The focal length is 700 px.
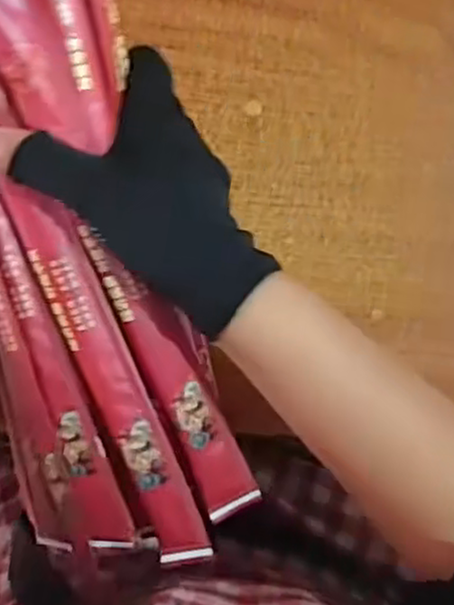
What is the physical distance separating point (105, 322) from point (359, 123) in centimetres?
21.8

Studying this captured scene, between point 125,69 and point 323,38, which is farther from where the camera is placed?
point 323,38

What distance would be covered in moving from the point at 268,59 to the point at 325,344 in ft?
0.76

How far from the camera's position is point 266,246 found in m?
0.46

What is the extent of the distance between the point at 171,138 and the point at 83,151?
4.9cm

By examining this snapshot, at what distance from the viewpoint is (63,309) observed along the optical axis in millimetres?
354

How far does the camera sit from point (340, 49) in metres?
0.45

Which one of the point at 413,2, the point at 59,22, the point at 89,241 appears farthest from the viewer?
the point at 413,2

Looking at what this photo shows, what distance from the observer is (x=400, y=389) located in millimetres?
313

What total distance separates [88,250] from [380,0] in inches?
10.48

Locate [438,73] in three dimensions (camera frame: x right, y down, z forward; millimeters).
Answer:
(142, -155, 448)

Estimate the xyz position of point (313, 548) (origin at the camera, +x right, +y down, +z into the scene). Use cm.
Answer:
(5.6, 15.1, 46.0)

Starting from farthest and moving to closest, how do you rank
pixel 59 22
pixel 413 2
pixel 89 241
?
pixel 413 2
pixel 89 241
pixel 59 22

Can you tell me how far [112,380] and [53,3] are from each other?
18.2 cm

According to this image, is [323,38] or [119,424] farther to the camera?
[323,38]

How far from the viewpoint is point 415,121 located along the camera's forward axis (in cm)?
45.4

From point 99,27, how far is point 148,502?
0.24 m

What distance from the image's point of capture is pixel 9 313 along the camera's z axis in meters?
0.36

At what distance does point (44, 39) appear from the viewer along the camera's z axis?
1.020 feet

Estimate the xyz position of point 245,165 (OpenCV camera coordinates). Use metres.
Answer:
(0.013, -0.092, 0.460)

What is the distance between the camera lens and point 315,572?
0.45m

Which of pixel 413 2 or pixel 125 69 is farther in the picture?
pixel 413 2

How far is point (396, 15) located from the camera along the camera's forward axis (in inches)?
17.56
